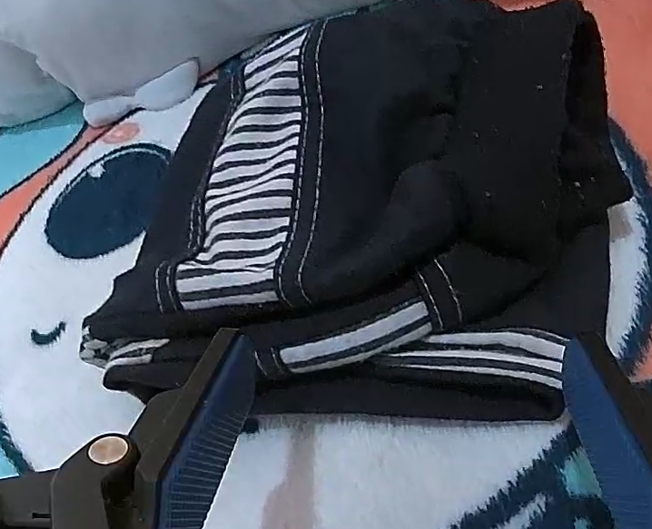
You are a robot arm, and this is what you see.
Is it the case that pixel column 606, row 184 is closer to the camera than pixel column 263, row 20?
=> yes
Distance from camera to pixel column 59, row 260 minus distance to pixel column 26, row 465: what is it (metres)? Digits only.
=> 0.081
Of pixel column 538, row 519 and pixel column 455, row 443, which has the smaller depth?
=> pixel column 538, row 519
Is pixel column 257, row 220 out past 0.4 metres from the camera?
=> no
